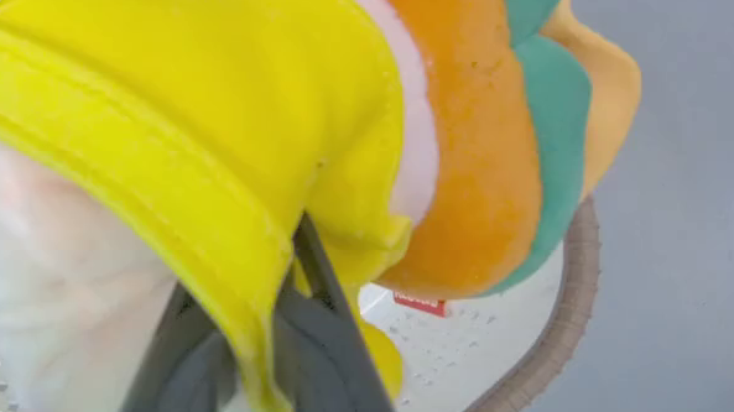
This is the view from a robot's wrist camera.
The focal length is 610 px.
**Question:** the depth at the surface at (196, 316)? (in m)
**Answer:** The surface at (196, 316) sits about 0.08m away.

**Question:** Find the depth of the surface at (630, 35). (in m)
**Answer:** 0.43m from the camera.

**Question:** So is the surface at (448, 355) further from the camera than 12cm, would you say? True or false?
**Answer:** true

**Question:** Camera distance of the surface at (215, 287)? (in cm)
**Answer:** Somewhere near 8cm.

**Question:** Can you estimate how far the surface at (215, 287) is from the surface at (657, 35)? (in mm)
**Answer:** I'd say 438mm.

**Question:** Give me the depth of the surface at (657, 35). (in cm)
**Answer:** The depth is 44cm.

